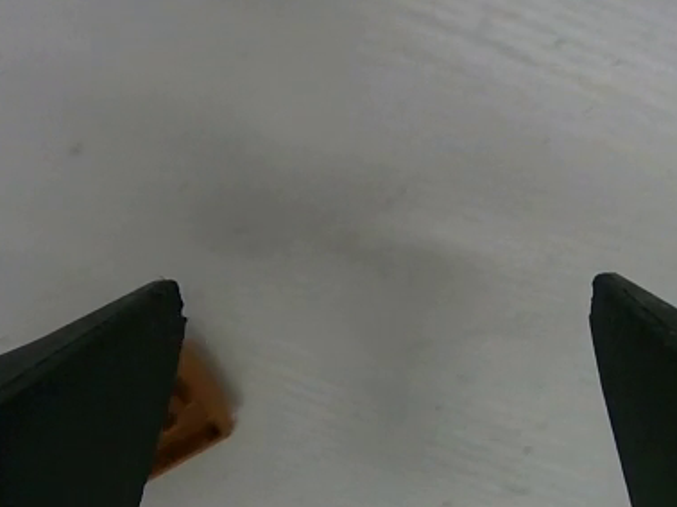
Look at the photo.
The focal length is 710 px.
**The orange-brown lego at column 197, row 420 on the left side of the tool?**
yep

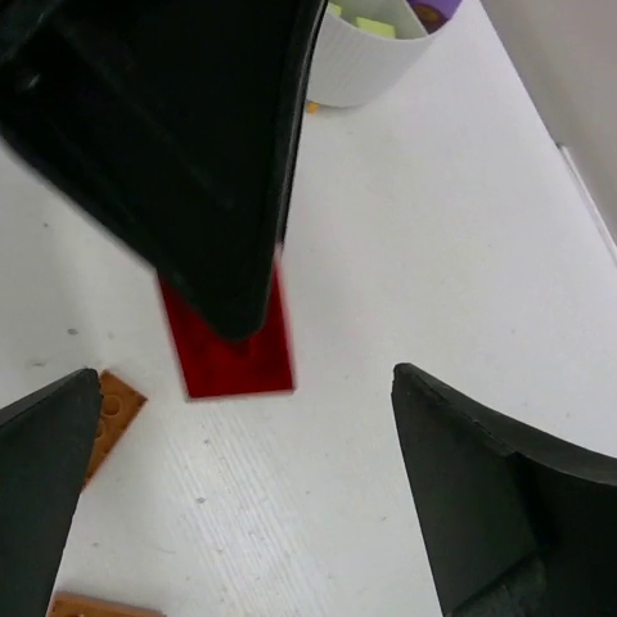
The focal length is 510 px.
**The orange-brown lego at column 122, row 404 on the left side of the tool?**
yep

